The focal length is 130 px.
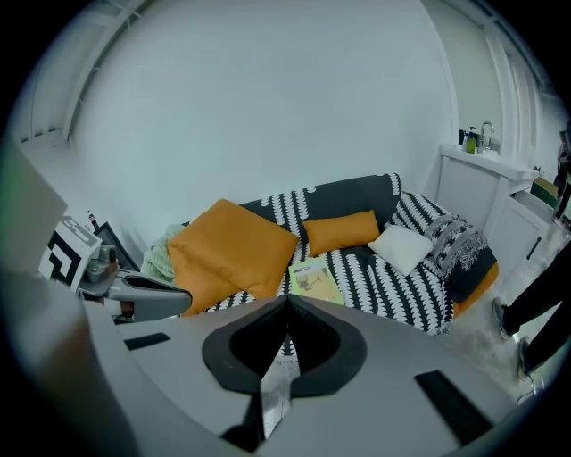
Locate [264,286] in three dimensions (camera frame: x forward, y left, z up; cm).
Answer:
(49.8, 9.4, -22.6)

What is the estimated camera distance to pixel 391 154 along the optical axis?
0.587 metres

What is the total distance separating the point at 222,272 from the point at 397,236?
74.2 cm

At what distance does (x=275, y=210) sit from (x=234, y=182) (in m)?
0.294

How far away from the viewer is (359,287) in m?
0.449

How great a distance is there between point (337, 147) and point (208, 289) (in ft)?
2.997

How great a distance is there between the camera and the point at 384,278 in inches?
17.35

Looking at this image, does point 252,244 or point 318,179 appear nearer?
point 252,244

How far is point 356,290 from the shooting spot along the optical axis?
1.459 ft

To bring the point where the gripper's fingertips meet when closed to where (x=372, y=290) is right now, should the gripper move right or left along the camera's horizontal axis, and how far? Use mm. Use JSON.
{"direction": "right", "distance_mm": 311}

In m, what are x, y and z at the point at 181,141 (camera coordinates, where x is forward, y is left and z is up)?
(0.601, 0.643, 0.522)

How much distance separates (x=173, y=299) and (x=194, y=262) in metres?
0.506

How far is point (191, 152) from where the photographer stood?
0.638 meters

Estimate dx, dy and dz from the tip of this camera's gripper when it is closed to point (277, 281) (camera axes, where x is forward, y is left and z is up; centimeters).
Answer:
(44.1, 4.2, -17.3)

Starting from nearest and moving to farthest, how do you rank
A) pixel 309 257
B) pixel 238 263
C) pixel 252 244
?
pixel 238 263
pixel 252 244
pixel 309 257

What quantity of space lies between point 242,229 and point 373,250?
2.020 feet

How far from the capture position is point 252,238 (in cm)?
60.9

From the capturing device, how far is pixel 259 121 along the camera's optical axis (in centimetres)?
56.2

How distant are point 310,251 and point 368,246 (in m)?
0.286

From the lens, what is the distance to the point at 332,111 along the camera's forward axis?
0.514 metres

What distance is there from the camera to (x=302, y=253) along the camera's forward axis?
710 millimetres

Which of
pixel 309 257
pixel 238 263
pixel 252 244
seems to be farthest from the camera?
pixel 309 257

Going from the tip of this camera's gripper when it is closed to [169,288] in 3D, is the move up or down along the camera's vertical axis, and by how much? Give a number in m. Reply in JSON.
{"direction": "down", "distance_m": 0.027}

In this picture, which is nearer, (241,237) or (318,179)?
(241,237)

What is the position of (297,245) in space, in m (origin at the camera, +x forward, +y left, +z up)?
(0.781, -0.052, -0.103)

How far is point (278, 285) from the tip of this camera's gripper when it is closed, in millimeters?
487

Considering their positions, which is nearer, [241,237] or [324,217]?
[241,237]
